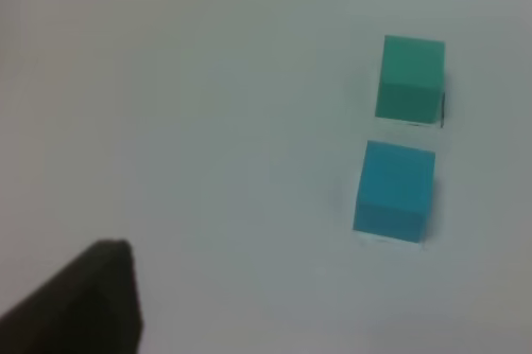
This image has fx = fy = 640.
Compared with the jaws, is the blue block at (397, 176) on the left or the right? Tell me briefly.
For the blue block at (397, 176), it's right.
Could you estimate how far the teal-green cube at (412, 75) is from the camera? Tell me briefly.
Looks like 41.0 cm.
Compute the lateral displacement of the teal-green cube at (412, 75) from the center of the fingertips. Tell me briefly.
About 6.6 cm right, I think.
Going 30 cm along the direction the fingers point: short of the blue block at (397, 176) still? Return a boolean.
False
